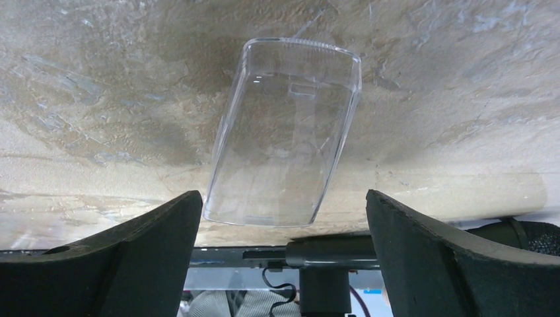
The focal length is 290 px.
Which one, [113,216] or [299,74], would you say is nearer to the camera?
[299,74]

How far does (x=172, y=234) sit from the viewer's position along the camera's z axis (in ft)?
0.360

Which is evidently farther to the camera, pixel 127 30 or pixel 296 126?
pixel 296 126

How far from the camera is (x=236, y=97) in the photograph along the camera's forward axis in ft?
0.348

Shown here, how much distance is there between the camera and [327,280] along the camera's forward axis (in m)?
0.337

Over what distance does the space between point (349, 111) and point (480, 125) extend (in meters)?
0.059

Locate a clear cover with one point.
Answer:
(284, 132)

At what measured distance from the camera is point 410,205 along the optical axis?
0.213m

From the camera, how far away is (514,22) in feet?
0.256

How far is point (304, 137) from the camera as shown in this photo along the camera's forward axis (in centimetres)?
12.8

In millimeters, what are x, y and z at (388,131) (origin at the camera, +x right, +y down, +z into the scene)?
(45, -14, 126)

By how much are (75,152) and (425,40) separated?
0.533 ft

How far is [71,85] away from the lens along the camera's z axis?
0.333ft

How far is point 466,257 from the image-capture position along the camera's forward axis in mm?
69

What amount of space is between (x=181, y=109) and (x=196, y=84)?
1.8 cm

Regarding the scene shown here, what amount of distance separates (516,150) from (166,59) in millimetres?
162

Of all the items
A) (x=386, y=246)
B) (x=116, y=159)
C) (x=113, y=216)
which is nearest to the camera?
(x=386, y=246)

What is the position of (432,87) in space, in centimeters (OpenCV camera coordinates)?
(5.2, -2.7, 10.1)
